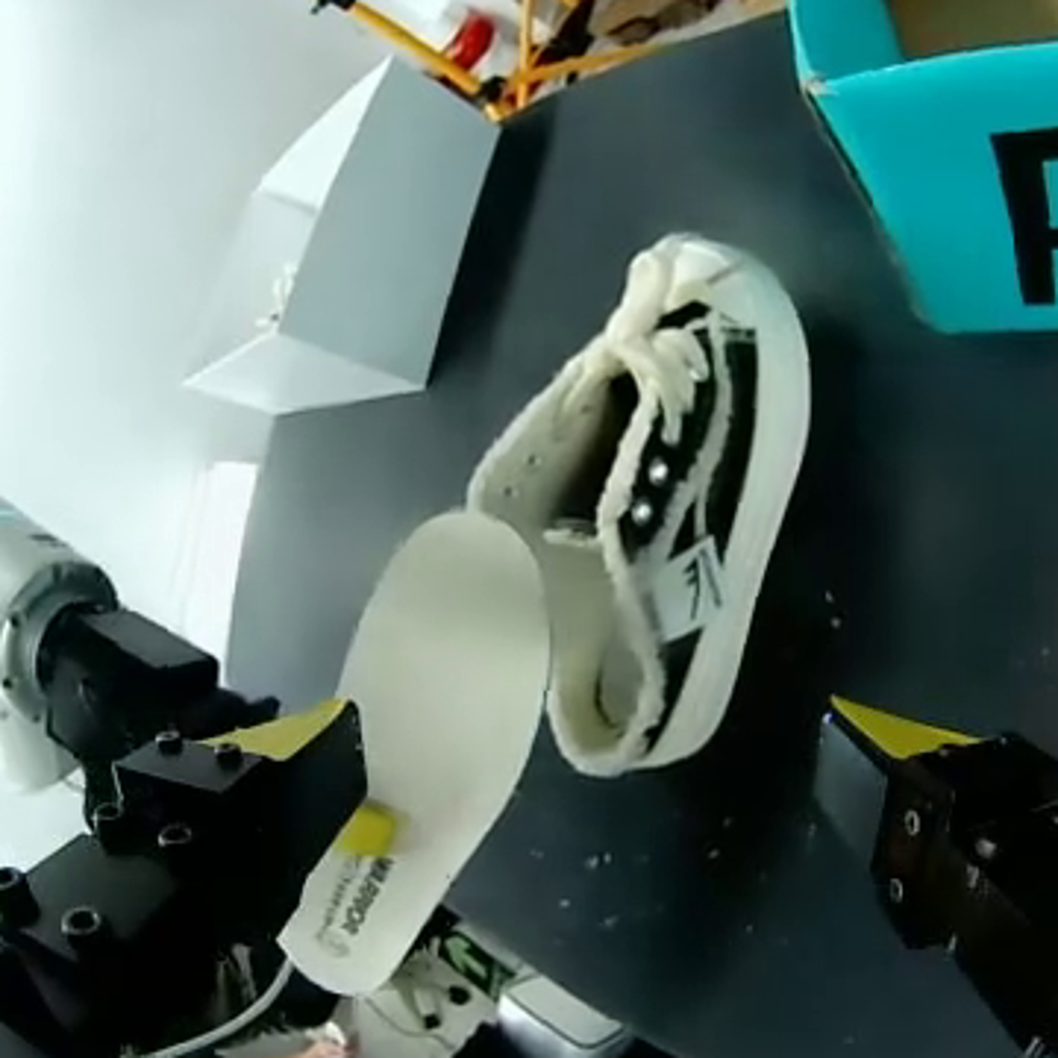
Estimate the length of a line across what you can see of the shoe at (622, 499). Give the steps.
True size ~ 12.9 cm
Edge pixels: (487, 458), (771, 544)
Size in the image = sqrt((771 - 487)**2 + (544 - 458)**2) = 297 px
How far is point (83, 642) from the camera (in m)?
0.20
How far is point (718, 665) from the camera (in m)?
0.26
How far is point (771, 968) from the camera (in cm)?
22.1
